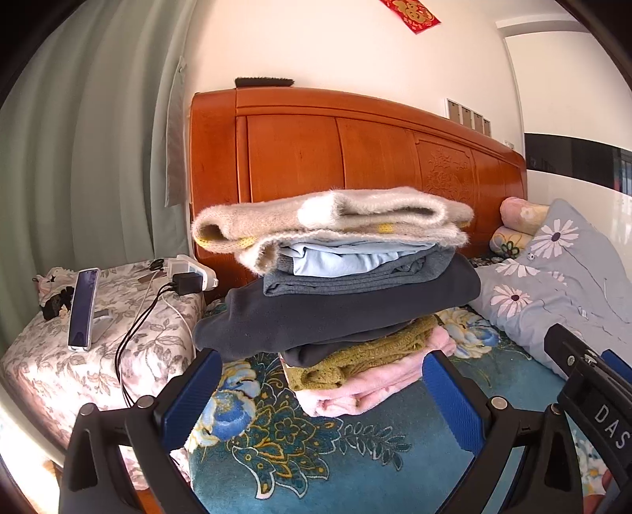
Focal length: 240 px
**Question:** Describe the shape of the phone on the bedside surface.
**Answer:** A thin rectangle

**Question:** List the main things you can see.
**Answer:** I can see a stack of folded clothes on a bed, a wooden headboard, pillows, a curtain, a phone, some cables and a gripper.

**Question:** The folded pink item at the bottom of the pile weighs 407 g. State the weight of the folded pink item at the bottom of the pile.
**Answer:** The folded pink item weighs 407 g.

**Question:** Depth-wise, the fuzzy beige sweater @ (x=328, y=222) or the pale blue garment @ (x=344, y=259): which comes first? Return JSON.
**Answer:** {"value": "fuzzy beige sweater"}

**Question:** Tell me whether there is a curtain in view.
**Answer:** Yes, a curtain hangs on the left side.

